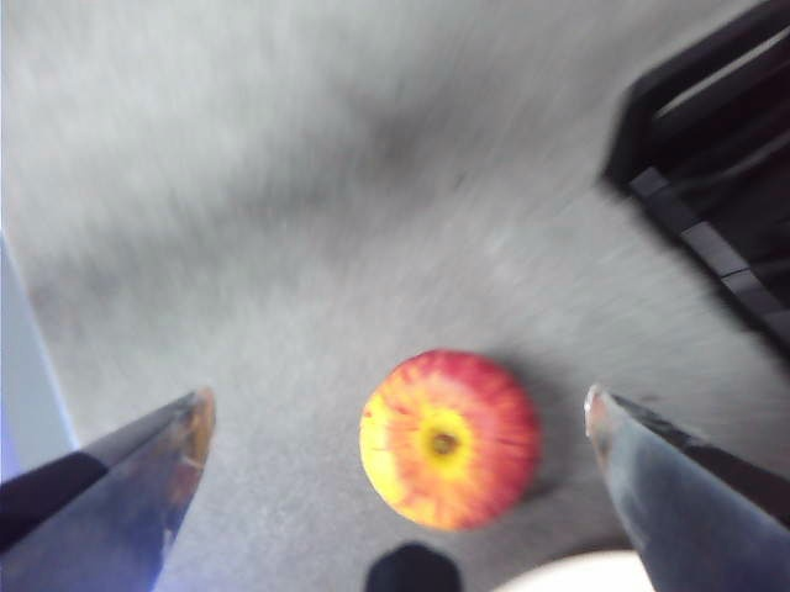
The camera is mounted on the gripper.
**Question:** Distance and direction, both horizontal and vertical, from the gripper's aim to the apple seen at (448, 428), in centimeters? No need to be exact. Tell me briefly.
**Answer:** Shift 2cm to the right and 4cm down.

